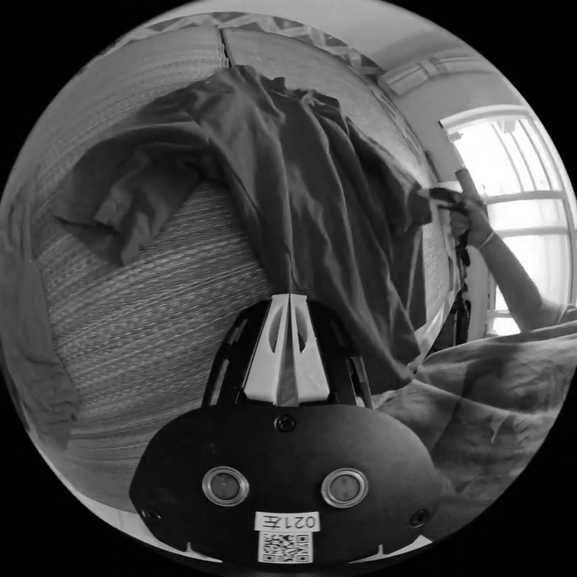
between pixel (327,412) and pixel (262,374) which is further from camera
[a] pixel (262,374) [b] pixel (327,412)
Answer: [a] pixel (262,374)
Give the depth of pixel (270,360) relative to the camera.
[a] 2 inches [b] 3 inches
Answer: [b] 3 inches
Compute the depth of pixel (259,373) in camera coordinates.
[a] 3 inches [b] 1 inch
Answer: [a] 3 inches
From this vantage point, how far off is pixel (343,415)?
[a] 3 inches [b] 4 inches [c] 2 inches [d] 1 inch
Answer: [c] 2 inches
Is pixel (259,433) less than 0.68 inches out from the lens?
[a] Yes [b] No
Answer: [b] No
